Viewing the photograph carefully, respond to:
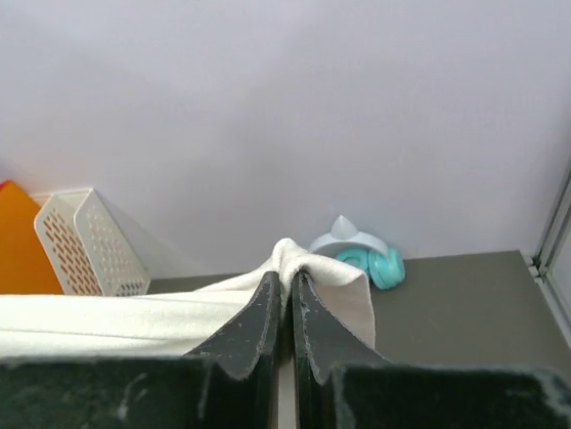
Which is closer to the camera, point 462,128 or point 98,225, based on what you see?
point 462,128

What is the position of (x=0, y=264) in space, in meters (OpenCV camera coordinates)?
(-0.492, 0.087, 0.700)

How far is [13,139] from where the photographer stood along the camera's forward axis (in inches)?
27.46

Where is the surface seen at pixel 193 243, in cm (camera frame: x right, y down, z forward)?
(-19.2, 6.1, 85.0)

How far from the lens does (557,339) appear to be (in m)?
0.664

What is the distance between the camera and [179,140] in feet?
2.233

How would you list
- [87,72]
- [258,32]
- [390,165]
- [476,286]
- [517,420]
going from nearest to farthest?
[517,420]
[258,32]
[87,72]
[390,165]
[476,286]

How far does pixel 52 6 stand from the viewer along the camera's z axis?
1.793ft

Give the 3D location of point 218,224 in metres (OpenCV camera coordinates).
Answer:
(-0.134, 0.021, 0.810)

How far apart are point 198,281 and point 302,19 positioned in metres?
0.599

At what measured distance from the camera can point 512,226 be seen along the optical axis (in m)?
0.769

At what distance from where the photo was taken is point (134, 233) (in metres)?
0.842

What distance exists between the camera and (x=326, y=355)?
7.4cm

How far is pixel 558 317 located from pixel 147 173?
790 millimetres

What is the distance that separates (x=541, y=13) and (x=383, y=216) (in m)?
0.397

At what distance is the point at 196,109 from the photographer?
2.094 ft

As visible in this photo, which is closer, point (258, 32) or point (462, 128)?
point (258, 32)

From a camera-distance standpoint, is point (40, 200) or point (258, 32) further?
point (40, 200)

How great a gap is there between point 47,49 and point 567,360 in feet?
3.089

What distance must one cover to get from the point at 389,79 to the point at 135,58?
14.55 inches

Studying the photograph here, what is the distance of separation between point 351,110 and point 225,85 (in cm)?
19.5

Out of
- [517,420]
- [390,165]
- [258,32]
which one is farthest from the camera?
[390,165]

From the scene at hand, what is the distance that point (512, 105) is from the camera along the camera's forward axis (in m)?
0.601
